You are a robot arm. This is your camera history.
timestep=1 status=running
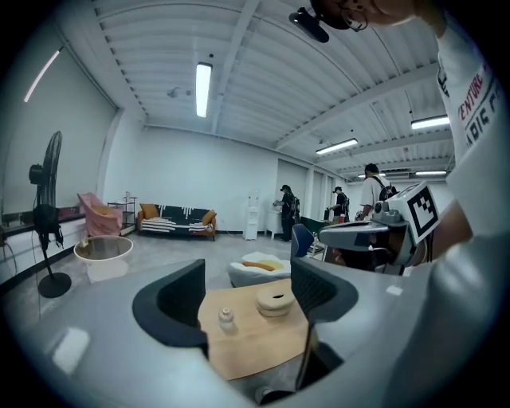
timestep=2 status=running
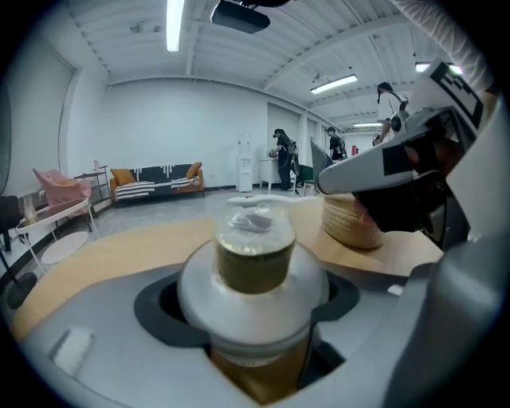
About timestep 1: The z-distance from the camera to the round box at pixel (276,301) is 50 cm.
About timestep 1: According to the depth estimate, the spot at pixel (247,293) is 65 cm from the camera.
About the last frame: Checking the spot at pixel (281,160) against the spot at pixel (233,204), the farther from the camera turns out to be the spot at pixel (281,160).
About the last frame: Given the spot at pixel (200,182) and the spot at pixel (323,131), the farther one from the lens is the spot at pixel (323,131).
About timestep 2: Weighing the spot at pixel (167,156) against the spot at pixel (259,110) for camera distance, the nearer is the spot at pixel (167,156).
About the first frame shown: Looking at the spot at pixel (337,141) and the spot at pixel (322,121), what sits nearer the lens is the spot at pixel (322,121).
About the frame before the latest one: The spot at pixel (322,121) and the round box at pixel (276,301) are 289 cm apart.
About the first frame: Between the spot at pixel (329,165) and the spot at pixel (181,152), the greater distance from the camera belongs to the spot at pixel (329,165).
